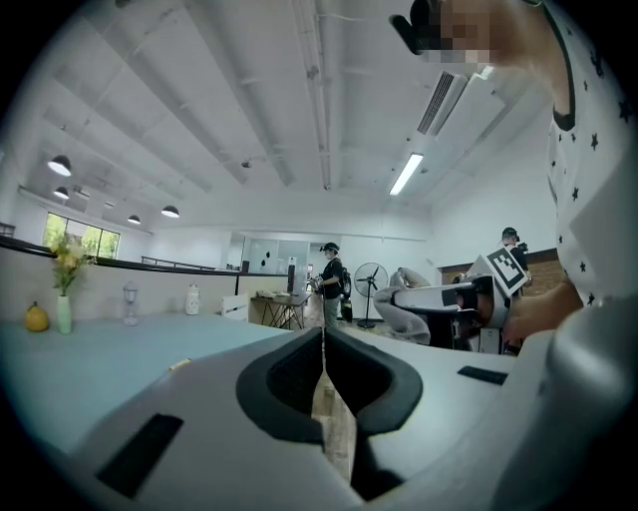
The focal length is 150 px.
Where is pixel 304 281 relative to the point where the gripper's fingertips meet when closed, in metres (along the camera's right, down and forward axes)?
(-0.569, 0.973, 5.209)

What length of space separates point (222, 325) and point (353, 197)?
13.277 ft

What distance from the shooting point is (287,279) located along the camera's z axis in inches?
124.03

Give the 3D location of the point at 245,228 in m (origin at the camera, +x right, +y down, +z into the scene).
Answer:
(-2.175, -0.742, 4.100)

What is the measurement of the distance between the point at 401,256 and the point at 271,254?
435.7 centimetres

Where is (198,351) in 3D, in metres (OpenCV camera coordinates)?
(-0.433, 0.352, 0.392)

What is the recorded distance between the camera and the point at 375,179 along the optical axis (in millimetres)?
3389

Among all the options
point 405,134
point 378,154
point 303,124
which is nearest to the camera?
point 405,134

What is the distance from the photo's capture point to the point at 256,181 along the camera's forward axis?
414.1 cm

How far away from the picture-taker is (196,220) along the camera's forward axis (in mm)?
4206

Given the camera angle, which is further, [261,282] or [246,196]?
[246,196]

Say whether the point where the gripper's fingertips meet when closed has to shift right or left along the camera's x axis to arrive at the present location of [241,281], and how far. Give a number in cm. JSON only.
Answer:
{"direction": "left", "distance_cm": 83.8}

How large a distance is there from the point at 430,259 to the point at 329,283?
2934mm

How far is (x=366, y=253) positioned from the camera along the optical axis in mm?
3703

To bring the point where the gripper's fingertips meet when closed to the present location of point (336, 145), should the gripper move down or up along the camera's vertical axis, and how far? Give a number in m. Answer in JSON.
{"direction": "up", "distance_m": 2.023}

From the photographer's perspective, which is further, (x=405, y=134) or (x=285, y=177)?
(x=285, y=177)

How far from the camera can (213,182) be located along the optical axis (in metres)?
3.961

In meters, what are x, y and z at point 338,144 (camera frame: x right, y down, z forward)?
(0.338, -2.022, 2.413)

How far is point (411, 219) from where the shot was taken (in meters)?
3.673

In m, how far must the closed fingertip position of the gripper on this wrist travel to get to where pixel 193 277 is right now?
1.165

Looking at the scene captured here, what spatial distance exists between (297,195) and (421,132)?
336.1cm

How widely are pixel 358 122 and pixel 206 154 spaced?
349.5 cm

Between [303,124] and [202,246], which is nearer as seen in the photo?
[303,124]

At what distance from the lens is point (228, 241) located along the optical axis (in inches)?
169.01

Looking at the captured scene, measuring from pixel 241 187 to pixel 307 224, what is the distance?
8.457 ft

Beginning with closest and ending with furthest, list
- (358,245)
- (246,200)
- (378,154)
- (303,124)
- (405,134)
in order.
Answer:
(405,134) < (303,124) < (378,154) < (358,245) < (246,200)

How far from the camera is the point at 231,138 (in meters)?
2.473
